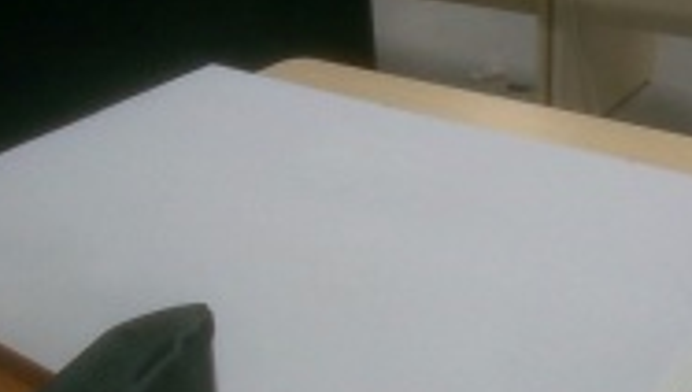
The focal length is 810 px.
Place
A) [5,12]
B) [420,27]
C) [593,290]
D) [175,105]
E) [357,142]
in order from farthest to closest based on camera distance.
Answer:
[420,27], [5,12], [175,105], [357,142], [593,290]

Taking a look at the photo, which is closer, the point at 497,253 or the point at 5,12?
the point at 497,253

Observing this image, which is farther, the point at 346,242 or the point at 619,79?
the point at 619,79

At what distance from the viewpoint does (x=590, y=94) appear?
5.900 ft

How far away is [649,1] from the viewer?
5.183 feet

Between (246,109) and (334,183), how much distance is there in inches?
5.58

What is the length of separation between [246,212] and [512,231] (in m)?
0.159

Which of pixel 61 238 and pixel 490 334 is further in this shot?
pixel 61 238

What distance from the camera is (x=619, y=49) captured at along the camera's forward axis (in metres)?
1.782

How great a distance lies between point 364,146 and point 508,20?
1.370 meters

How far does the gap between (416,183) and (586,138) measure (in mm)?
140

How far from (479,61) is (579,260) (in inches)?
62.37

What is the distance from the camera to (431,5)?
1.931 metres

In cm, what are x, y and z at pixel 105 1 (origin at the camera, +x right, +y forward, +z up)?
(-35.0, 128.8, 28.4)

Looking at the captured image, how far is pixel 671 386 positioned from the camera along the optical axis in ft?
1.050

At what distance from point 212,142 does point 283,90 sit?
0.309 ft

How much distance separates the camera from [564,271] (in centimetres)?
40.6

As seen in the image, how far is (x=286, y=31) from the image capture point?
148.4 centimetres

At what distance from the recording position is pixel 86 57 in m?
1.279

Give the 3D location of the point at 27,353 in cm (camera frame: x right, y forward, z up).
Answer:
(-14.9, 39.4, -7.5)

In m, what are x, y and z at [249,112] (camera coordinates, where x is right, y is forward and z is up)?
(-0.068, 0.620, 0.060)

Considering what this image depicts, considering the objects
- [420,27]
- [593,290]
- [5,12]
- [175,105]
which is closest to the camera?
[593,290]

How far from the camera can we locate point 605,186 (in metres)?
0.479
